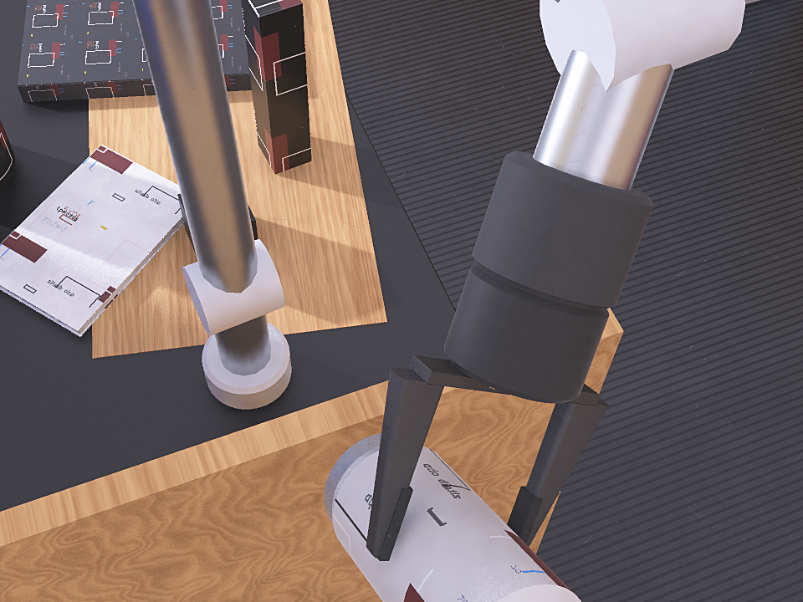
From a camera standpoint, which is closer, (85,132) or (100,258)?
(100,258)

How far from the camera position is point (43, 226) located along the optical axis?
100.6cm

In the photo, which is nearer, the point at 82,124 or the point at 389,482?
the point at 389,482

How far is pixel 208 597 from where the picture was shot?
779 millimetres

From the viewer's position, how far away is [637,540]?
1560mm

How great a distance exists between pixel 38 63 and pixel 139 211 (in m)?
0.213

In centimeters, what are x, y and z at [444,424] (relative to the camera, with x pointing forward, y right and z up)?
(69.0, 2.7, -7.8)

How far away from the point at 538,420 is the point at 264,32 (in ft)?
1.320

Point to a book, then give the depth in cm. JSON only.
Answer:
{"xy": [89, 239], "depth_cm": 99.9}

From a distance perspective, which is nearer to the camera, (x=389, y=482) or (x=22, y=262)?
(x=389, y=482)

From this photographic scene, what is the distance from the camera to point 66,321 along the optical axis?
95.1 cm

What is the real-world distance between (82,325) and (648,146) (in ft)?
4.198

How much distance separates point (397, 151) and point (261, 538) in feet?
4.218

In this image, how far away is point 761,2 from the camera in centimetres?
217.6

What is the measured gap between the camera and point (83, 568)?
656 millimetres

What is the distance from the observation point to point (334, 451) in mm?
659

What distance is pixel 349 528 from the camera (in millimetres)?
517

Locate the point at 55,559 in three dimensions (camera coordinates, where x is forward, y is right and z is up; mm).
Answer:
(632, -200, -150)
